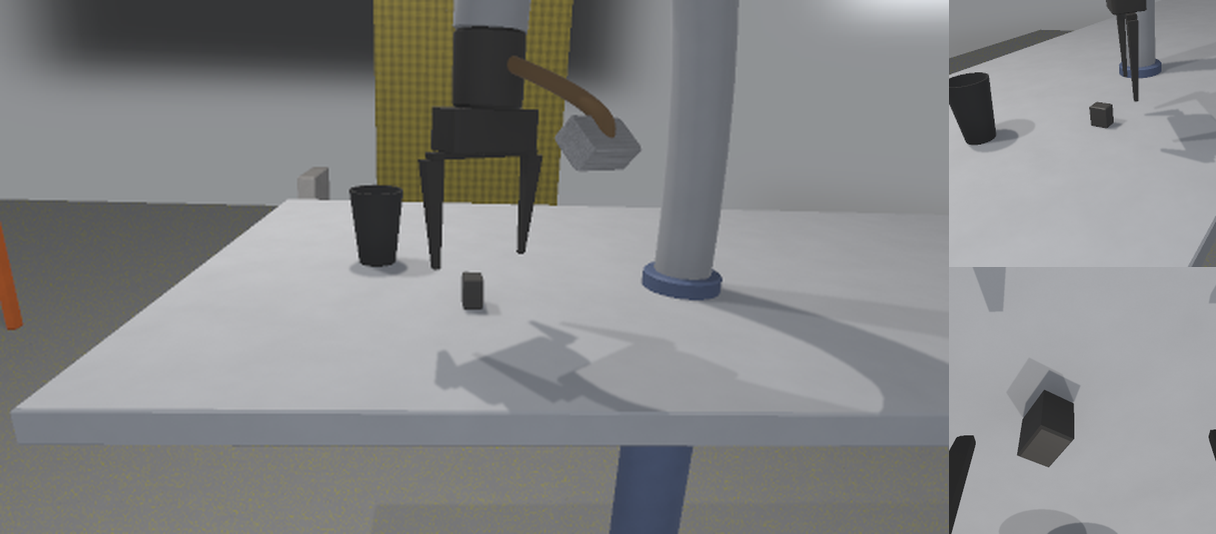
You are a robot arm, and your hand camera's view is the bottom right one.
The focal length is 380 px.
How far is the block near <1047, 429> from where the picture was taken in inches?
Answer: Approx. 7.9 in.
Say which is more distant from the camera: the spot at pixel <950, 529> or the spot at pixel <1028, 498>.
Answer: The spot at pixel <1028, 498>.
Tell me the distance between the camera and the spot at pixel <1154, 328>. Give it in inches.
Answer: Approx. 7.9 in.
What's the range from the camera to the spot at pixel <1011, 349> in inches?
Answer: Approx. 8.1 in.
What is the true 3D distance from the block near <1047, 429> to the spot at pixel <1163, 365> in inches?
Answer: Approx. 3.0 in.
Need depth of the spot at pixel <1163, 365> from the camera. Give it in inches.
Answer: Approx. 8.5 in.
